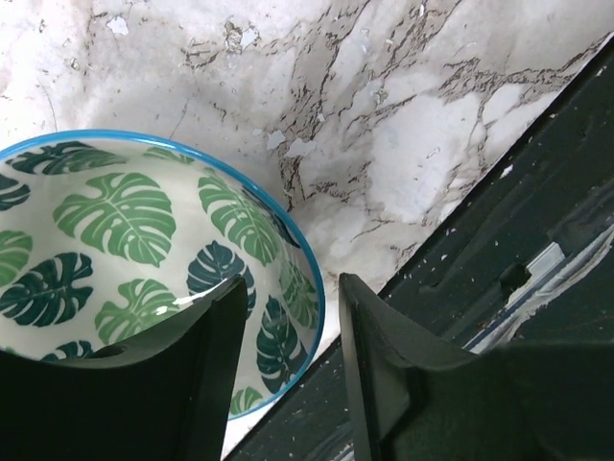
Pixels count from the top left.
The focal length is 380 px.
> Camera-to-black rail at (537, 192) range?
6.5 in
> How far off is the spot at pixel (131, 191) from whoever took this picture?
5.9 in
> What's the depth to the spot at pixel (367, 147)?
6.1 in
